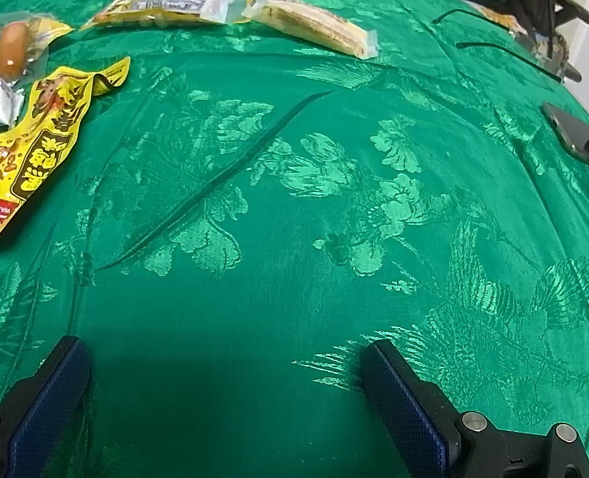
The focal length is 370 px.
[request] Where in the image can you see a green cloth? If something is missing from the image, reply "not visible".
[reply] (285, 216)
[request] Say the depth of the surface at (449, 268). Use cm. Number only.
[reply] 14.7
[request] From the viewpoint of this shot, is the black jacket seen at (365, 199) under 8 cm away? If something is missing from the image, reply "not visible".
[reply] not visible
